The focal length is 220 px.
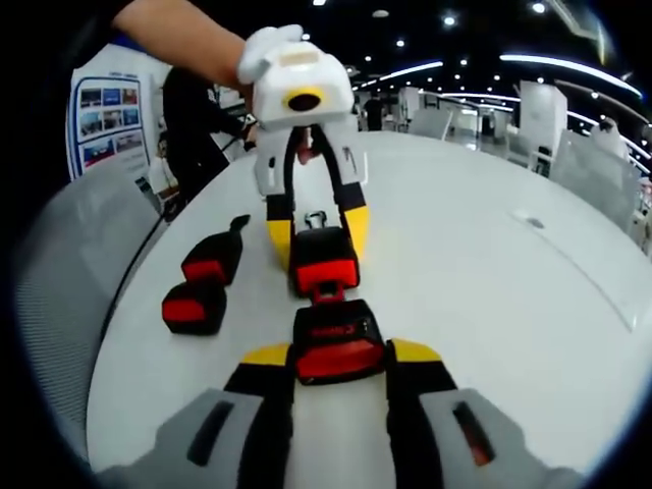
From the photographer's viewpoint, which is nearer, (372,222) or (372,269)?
(372,269)

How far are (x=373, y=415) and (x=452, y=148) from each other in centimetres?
106.1

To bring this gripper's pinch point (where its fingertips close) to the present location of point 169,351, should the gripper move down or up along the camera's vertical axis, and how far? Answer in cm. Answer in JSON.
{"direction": "down", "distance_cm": 2.1}

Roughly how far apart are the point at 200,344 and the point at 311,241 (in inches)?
4.94

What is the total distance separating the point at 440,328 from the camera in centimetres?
12.9

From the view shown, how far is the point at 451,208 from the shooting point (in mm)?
281

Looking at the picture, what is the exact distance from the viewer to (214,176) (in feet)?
3.095

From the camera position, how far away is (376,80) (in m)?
4.697

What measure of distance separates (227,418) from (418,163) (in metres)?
0.618

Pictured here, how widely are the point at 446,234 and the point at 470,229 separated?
0.040m

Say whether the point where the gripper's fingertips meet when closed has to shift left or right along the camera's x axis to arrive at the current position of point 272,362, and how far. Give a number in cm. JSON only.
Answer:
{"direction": "left", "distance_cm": 3.1}

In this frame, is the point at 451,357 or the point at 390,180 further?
the point at 390,180

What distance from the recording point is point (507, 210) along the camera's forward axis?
269mm

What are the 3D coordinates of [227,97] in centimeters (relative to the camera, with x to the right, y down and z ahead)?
(-114.8, -164.2, 167.6)

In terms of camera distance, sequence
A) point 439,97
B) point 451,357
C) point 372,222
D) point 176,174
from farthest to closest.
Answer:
point 439,97, point 176,174, point 372,222, point 451,357

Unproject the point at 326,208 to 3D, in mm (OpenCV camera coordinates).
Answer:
(-11, -59, 308)

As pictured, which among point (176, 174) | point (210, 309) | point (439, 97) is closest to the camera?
point (210, 309)

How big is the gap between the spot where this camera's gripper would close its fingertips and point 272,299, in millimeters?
72

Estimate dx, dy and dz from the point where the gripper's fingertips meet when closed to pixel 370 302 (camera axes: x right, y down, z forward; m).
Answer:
(0.023, -0.022, 0.032)

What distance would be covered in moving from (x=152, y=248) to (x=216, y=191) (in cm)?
26.1

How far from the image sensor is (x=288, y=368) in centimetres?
8.5

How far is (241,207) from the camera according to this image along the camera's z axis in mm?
351

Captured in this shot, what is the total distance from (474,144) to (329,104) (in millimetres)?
5810

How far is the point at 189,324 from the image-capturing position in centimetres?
12.7

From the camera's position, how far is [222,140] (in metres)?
0.953

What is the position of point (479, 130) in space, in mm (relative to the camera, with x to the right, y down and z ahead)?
(3842, -3127, 4065)

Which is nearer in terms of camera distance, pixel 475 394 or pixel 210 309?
pixel 475 394
